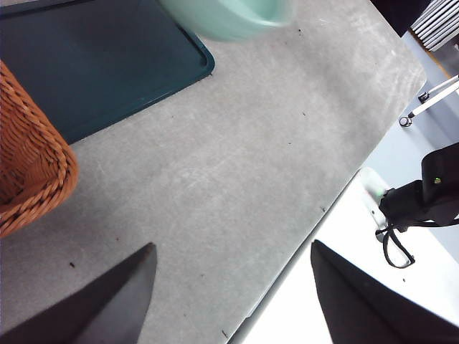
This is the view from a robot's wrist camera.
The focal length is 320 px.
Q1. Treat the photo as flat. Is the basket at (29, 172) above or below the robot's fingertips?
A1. above

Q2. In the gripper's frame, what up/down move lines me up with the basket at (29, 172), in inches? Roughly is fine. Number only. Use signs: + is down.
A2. 1

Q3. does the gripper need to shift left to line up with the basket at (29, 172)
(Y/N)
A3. Y

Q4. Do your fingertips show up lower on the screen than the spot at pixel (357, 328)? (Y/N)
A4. N

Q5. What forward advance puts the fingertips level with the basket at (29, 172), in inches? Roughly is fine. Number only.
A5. 6

